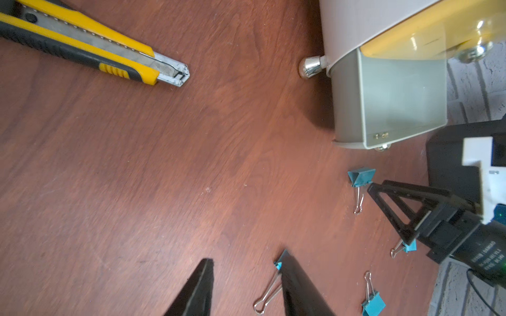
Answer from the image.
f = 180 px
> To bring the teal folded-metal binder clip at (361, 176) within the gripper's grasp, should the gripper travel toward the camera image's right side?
yes
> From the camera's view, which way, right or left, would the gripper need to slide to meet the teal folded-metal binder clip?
right
